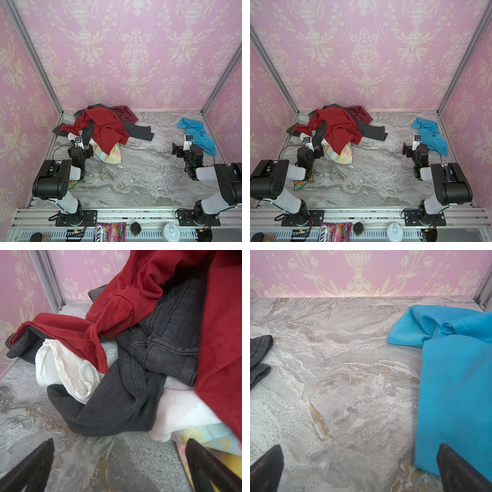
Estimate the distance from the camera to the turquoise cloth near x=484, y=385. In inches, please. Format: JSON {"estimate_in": 6.2}
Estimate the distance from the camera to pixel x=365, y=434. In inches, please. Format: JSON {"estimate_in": 7.1}
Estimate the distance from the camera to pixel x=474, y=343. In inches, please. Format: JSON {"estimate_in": 7.2}
